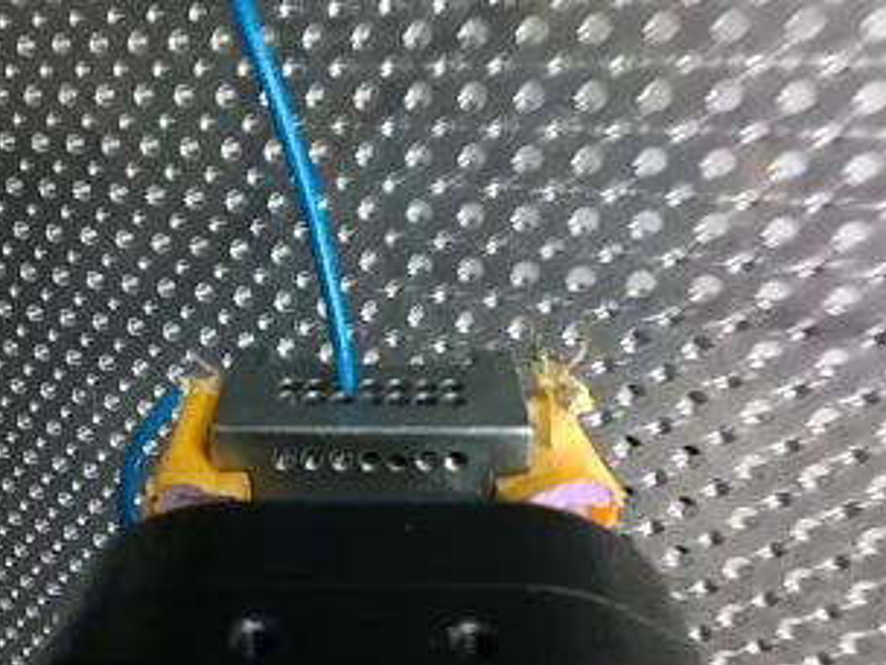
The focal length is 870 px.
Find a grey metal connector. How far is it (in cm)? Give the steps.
Location: (365, 438)
Edge pixels: (214, 424), (528, 424)
Size in the image = 528 - 214 = 314 px
Actual size ~ 4.3 cm
Depth = focal length * actual size / size in the image = 870 * 4.3 / 314 = 11.9 cm
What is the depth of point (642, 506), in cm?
33.7
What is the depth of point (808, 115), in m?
0.27
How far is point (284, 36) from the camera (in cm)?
34.1
